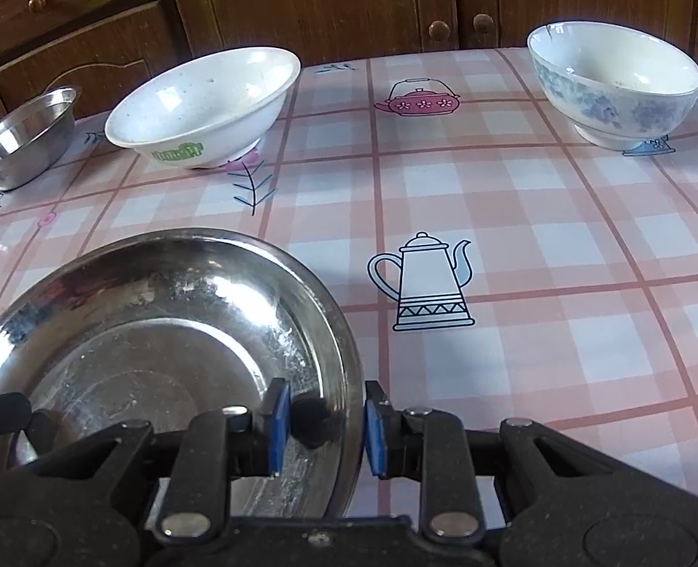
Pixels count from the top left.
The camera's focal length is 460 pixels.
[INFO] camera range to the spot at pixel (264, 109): 27.5 cm
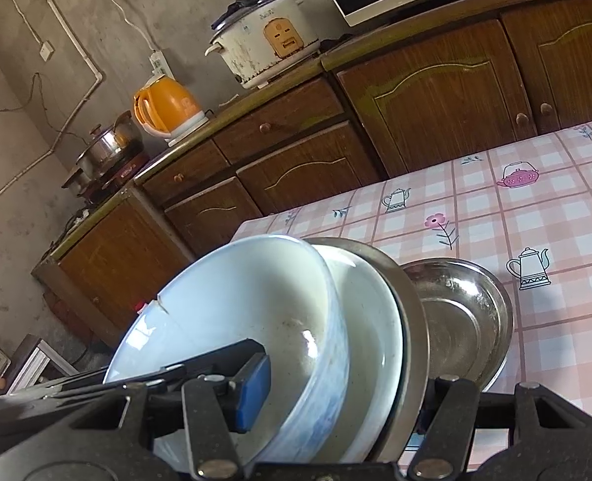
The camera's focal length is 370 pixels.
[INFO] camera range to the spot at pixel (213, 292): 17.6 cm
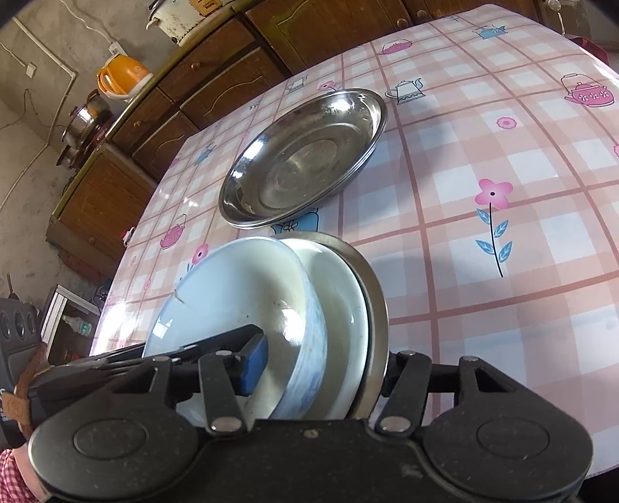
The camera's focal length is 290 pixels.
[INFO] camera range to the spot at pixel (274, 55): 63.2 cm
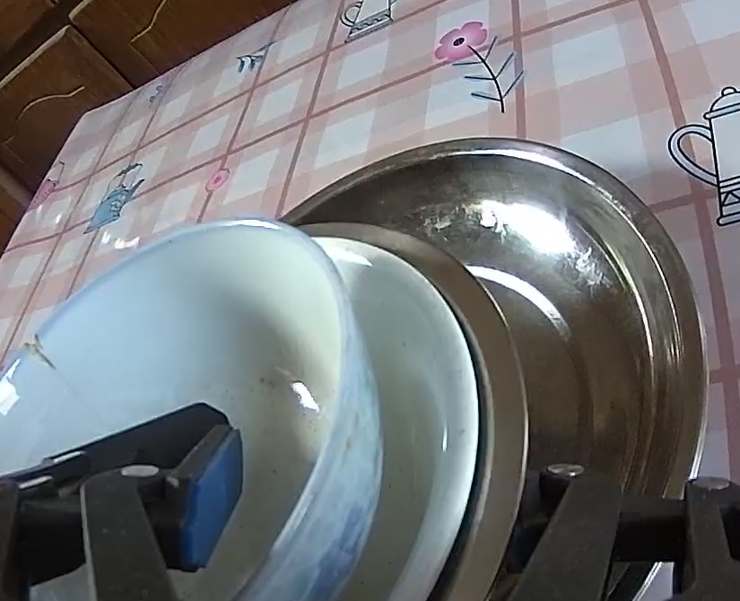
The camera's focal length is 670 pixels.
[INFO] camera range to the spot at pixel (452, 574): 10.5 cm
